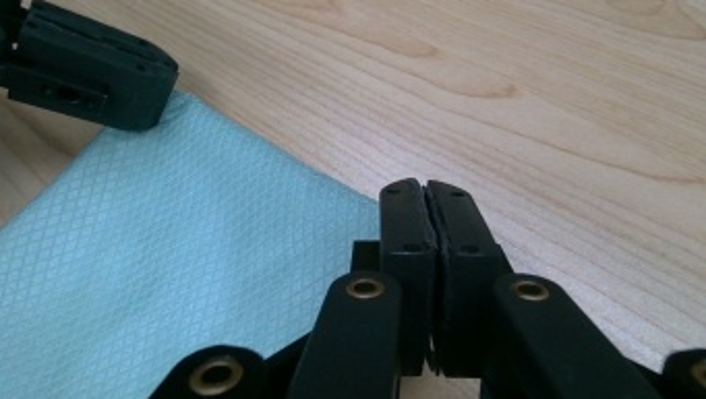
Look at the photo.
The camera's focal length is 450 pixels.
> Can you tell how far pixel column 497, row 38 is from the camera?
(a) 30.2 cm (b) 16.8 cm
b
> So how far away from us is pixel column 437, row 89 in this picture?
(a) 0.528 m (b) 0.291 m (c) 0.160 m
c
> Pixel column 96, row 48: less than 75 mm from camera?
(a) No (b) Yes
a
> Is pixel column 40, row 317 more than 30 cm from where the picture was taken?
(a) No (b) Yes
a
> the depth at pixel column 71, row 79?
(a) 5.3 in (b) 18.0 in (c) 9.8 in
a
